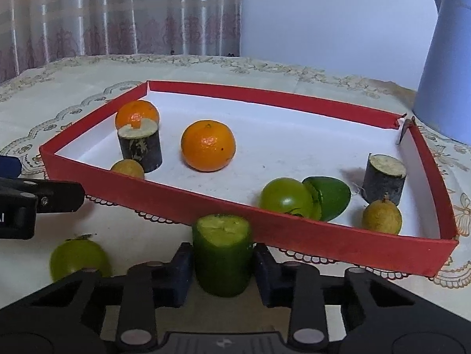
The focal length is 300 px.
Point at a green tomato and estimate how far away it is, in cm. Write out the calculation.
Location: (285, 195)
Opposite edges: (262, 191), (313, 200)
Apparent size = sqrt((313 - 262)**2 + (200 - 191)**2) = 52 px
True size ~ 3.2 cm
Depth = focal length * true size / apparent size = 300 * 3.2 / 52 = 18.5 cm
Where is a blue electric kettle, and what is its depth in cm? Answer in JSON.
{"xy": [460, 97], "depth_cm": 30.4}
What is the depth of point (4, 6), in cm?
56.6
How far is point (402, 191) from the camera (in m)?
0.220
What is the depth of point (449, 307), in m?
0.128
